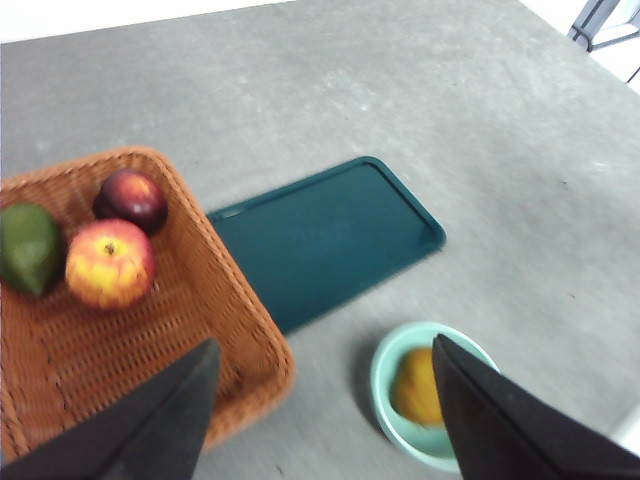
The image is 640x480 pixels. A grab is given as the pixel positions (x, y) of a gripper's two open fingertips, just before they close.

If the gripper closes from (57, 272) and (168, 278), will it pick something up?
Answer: Yes

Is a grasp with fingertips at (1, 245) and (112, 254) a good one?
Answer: No

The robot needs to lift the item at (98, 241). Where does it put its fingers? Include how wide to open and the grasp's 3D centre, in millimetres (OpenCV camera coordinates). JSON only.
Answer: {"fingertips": [[53, 285], [167, 255]], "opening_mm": 90, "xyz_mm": [-183, 25, 389]}

